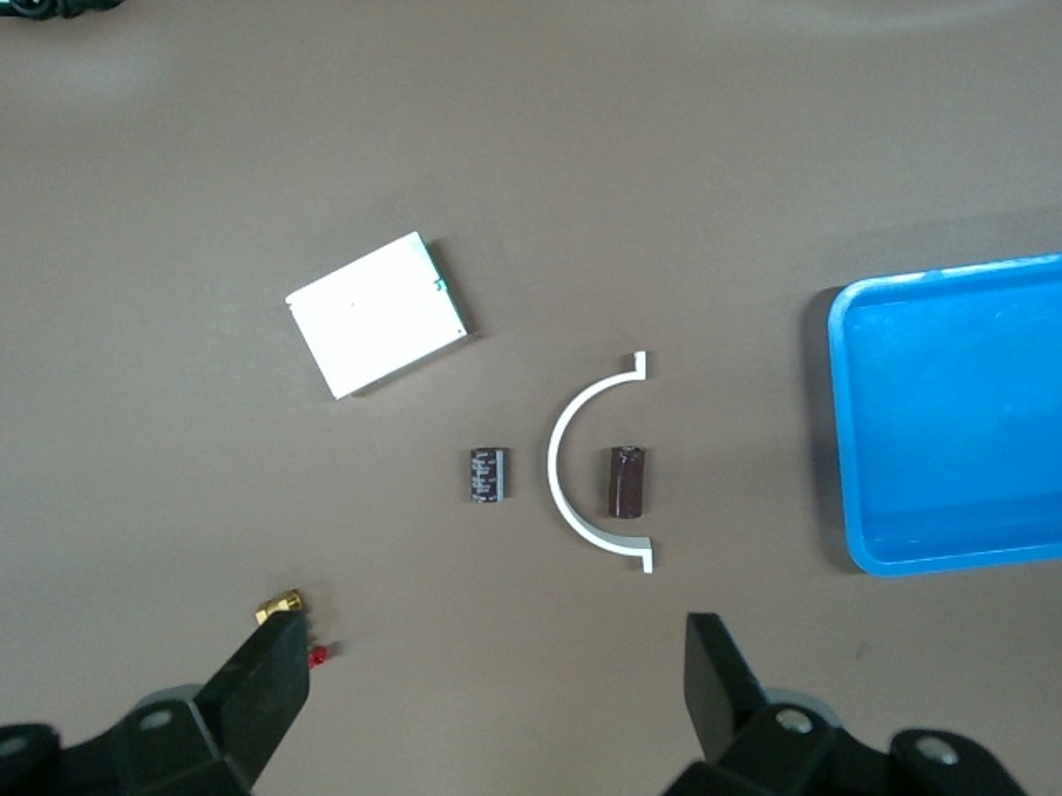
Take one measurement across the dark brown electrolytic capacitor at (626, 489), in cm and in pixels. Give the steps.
True size ≈ 6.3 cm
Endpoints: (625, 518), (628, 447)
Size in pixels = √((628 - 625)² + (518 - 447)²) = 71 px
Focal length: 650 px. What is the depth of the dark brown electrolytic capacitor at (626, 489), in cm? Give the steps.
Distance = focal length × true size / size in pixels = 650 × 6.3 / 71 = 57.7 cm
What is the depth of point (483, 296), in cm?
58.6
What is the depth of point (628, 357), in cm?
58.6
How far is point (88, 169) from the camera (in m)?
0.59
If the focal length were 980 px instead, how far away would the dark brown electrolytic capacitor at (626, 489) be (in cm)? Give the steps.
Distance = focal length × true size / size in pixels = 980 × 6.3 / 71 = 87.0 cm
